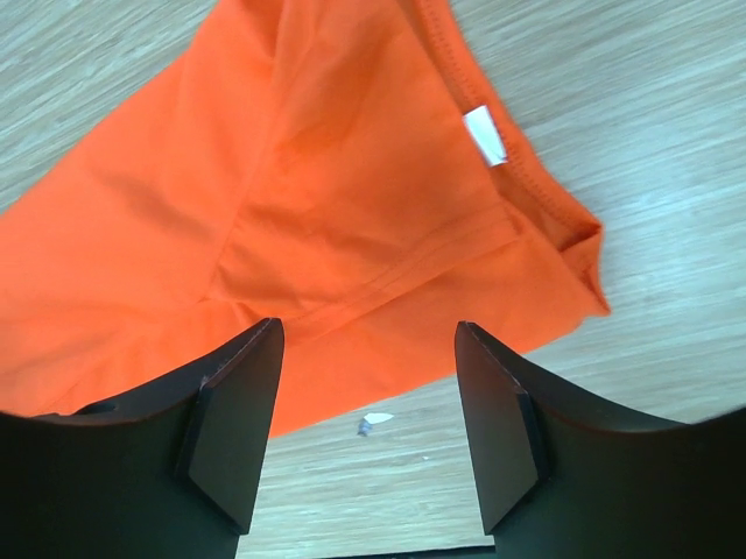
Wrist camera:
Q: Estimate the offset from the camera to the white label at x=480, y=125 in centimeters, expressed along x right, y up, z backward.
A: 4.9, 7.1, -21.1
